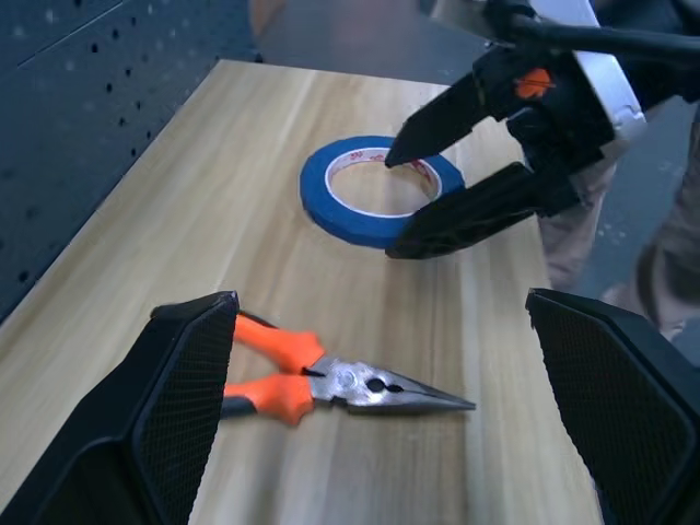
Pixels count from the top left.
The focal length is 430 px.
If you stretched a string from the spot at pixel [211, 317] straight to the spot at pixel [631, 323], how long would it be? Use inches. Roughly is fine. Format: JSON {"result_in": 3}
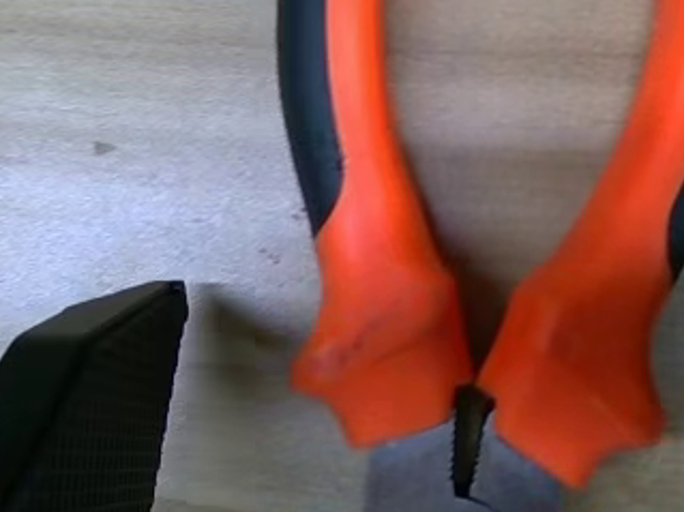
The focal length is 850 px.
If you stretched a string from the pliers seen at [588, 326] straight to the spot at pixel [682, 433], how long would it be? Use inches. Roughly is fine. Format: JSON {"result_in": 1}
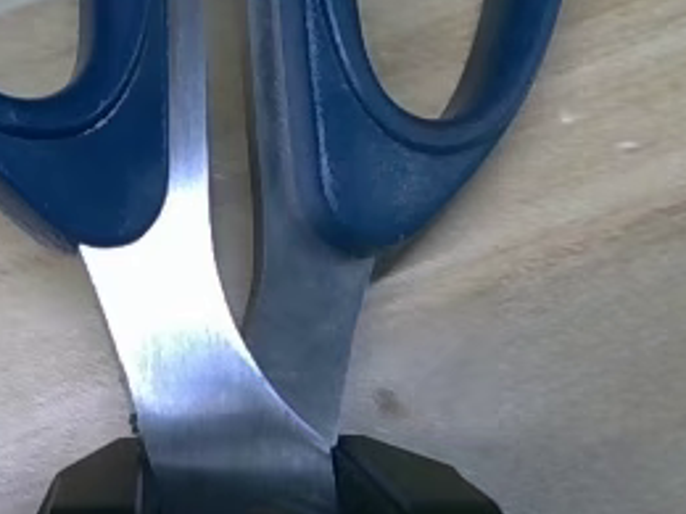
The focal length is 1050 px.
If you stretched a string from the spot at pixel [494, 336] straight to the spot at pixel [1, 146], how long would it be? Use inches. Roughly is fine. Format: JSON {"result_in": 2}
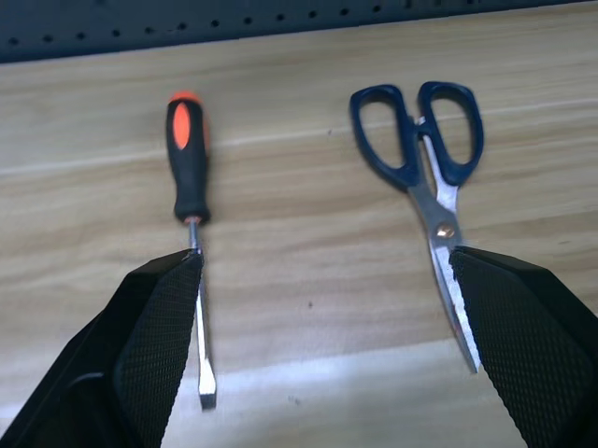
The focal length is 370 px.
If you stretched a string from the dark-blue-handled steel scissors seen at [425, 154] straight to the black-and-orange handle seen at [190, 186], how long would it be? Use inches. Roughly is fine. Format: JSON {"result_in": 6}
